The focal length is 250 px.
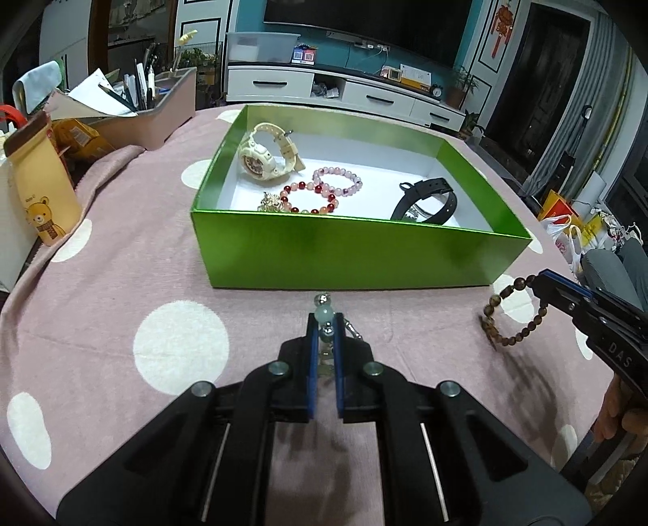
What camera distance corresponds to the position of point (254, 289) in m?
0.177

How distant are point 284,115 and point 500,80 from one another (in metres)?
2.968

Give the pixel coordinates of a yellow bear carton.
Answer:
(44, 189)

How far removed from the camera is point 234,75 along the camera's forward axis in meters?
1.266

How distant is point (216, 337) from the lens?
148 millimetres

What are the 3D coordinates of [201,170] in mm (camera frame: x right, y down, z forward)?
(-147, -104, 262)

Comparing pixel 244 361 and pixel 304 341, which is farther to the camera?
pixel 244 361

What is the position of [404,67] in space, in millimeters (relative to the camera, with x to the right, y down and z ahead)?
(700, -1638, 1609)

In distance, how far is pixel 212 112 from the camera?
39.1cm

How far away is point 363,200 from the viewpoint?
0.892 ft

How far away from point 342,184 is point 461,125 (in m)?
2.325

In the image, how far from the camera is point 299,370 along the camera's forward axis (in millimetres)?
81

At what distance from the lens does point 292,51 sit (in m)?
1.258

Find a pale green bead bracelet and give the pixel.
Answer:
[325, 313]

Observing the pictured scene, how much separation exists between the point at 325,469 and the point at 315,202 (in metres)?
0.234

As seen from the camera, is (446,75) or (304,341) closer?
(304,341)

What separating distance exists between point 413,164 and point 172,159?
13.34 inches

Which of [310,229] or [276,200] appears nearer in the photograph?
[310,229]

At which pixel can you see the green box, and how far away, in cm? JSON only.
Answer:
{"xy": [357, 250], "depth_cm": 15.4}

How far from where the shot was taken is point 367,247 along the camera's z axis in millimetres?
152
